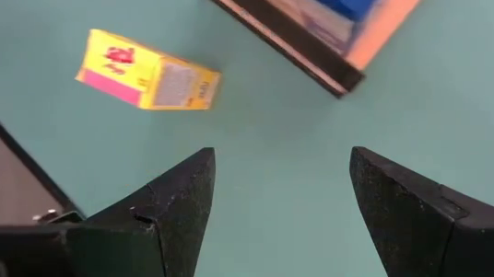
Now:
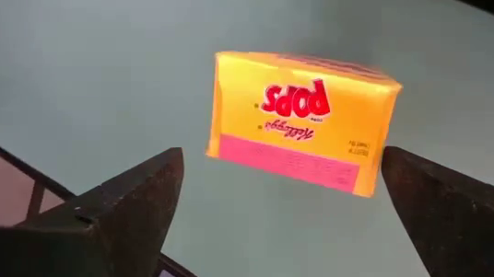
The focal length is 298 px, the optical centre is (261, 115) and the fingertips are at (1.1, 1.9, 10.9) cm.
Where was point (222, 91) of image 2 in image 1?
[89, 48]
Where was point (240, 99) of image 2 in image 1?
[95, 53]
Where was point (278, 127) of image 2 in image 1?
[111, 67]
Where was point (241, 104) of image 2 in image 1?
[95, 55]
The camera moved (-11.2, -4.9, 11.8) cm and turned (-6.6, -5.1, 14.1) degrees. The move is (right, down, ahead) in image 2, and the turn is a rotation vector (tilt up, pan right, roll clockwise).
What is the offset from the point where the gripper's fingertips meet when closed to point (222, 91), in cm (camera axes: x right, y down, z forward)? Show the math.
Match in image 1: (89, 48)
Lens distortion: small
Without the rotation = (89, 48) rotated by (6.6, 5.1, -14.1) degrees = (104, 56)
Shift in x = 104 - 222 = -118 px
Pixels from centre = 104 - 261 = -157 px
Depth = (focal length · move right - pixels from centre · move ahead) / shift = (298 · (-11.2) - (-157) · 11.8) / (-118) = (-3337.6 - (-1852.6)) / (-118) = -1485 / (-118) = 12.6 cm
Right of the camera = (x - centre x) · depth / focal length = (222 - 261) · 12.6 / 298 = -1.6 cm
Down from the camera = (y - centre y) · depth / focal length = (91 - 115) · 12.6 / 298 = -1.0 cm
Offset = (right, down, depth) - fingertips = (-1.6, -1.0, 12.6) - (1.1, 1.9, 10.9) = (-2.7, -2.9, 1.7) cm
Between the fingers? no
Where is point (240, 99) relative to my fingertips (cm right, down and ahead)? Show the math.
Match in image 1: (95, 53)
Lens distortion: small
Without the rotation = (95, 53) rotated by (6.6, 5.1, -14.1) degrees = (111, 59)
Shift in x = 111 - 240 = -129 px
Pixels from centre = 111 - 261 = -150 px
Depth = (focal length · move right - pixels from centre · move ahead) / shift = (298 · (-11.2) - (-150) · 11.8) / (-129) = (-3337.6 - (-1770)) / (-129) = -1567.6 / (-129) = 12.2 cm
Right of the camera = (x - centre x) · depth / focal length = (240 - 261) · 12.2 / 298 = -0.9 cm
Down from the camera = (y - centre y) · depth / focal length = (99 - 115) · 12.2 / 298 = -0.7 cm
Offset = (right, down, depth) - fingertips = (-0.9, -0.7, 12.2) - (1.1, 1.9, 10.9) = (-2.0, -2.6, 1.3) cm
Between the fingers? no
